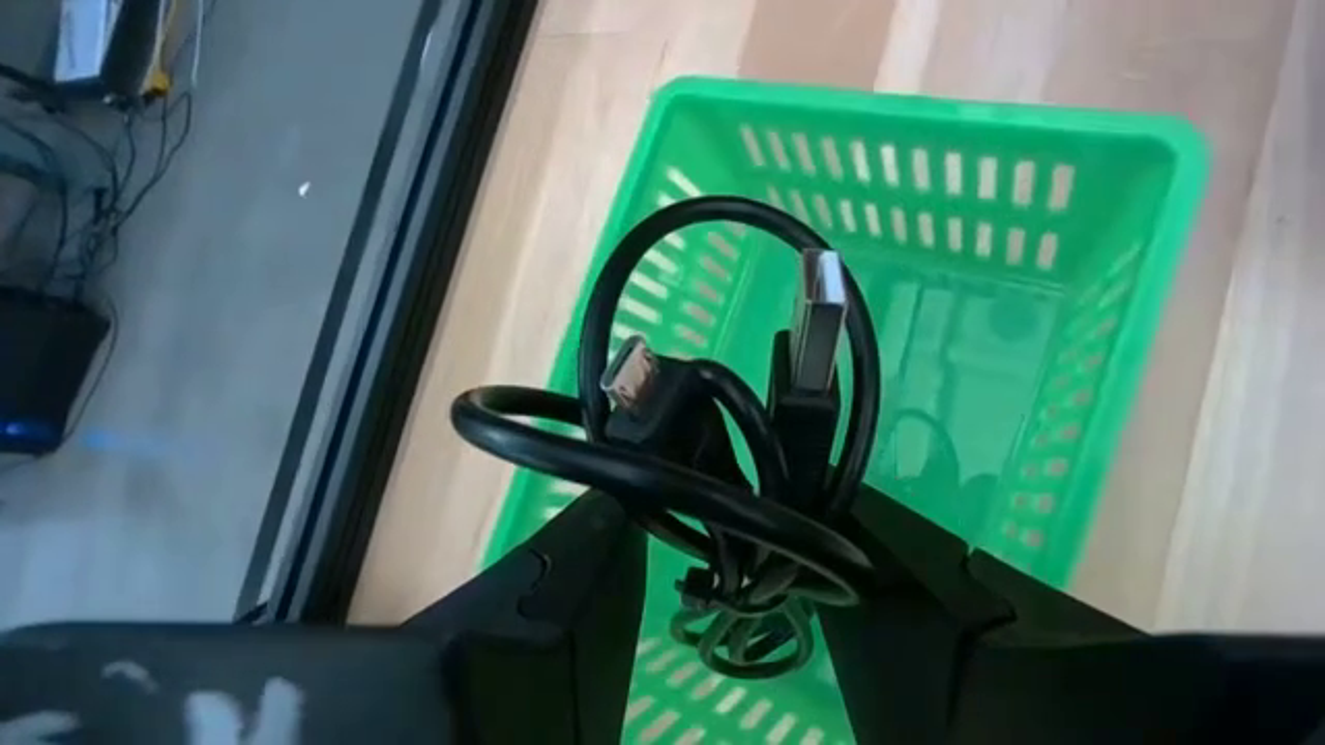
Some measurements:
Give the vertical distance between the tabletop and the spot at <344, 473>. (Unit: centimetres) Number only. 1.7
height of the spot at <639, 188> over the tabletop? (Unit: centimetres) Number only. 5.5
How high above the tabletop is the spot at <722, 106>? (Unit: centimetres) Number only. 5.2
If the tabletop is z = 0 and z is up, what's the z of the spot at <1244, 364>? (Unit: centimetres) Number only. 0.0
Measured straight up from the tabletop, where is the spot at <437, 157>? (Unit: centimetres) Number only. 1.7
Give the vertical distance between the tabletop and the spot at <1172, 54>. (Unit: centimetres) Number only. 0.0
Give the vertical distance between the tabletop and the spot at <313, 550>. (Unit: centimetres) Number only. 1.7
